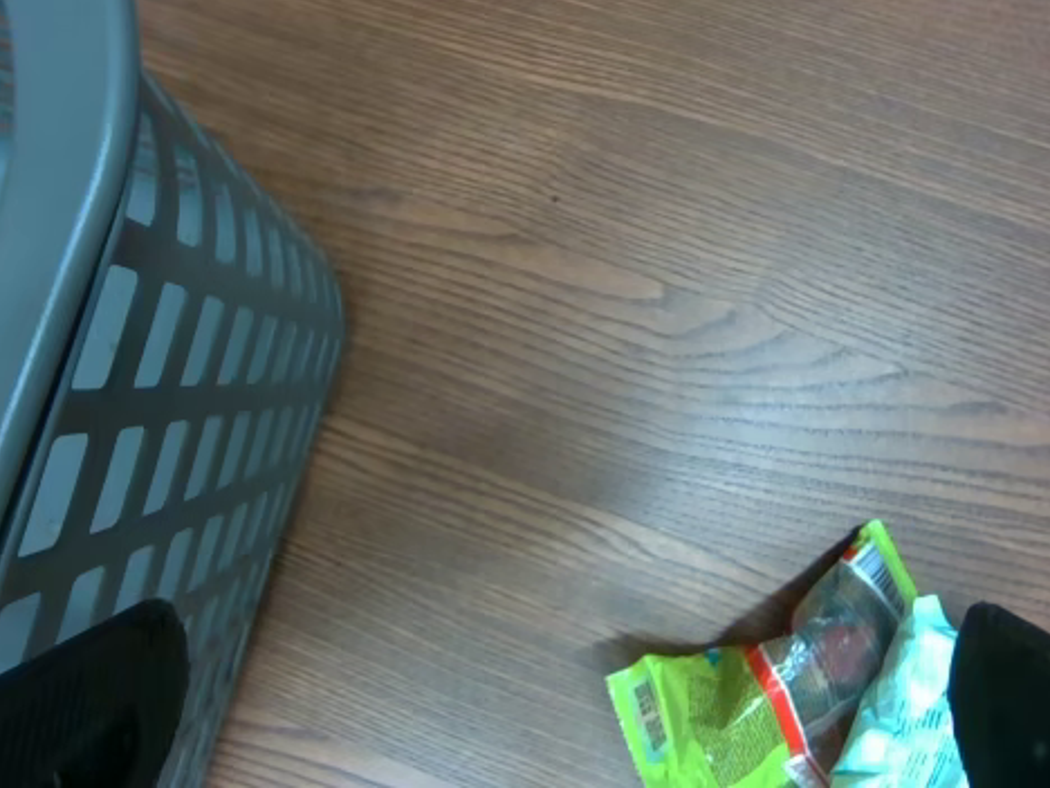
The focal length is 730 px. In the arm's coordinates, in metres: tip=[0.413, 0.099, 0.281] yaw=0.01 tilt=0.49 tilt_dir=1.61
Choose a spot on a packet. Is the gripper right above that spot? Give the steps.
Packet: at (732, 712)
Spot straight below the gripper: (568, 472)
Offset right in the image ≈ 0.076 m
Offset up in the image ≈ -0.106 m
Image right, in the arm's axes = (cos(yaw), sin(yaw)) = (cos(0.01), sin(0.01)) = (1.000, 0.010)
Image up, in the arm's axes = (-sin(yaw), cos(yaw)) = (-0.010, 1.000)
Move = offset right × image right + offset up × image up = 0.076 × (1.000, 0.010) + (-0.106) × (-0.010, 1.000) = (0.077, -0.105) m
New position = tip + move = (0.413, 0.099) + (0.077, -0.105) = (0.490, -0.006) m
Distance to move = √(0.077² + (-0.105)²) = 0.130 m
Lined up (within 0.02 m)? 0.130 ≥ 0.02, so no
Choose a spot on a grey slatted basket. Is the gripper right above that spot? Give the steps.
Grey slatted basket: at (75, 438)
Spot straight below the gripper: (568, 472)
Offset right in the image ≈ -0.101 m
Offset up in the image ≈ 0.025 m
Image right, in the arm's axes = (cos(yaw), sin(yaw)) = (cos(0.01), sin(0.01)) = (1.000, 0.010)
Image up, in the arm's axes = (-sin(yaw), cos(yaw)) = (-0.010, 1.000)
Move = offset right × image right + offset up × image up = -0.101 × (1.000, 0.010) + 0.025 × (-0.010, 1.000) = (-0.101, 0.024) m
New position = tip + move = (0.413, 0.099) + (-0.101, 0.024) = (0.312, 0.123) m
Distance to move = √((-0.101)² + 0.024²) = 0.104 m
Lined up (within 0.02 m)? 0.104 ≥ 0.02, so no
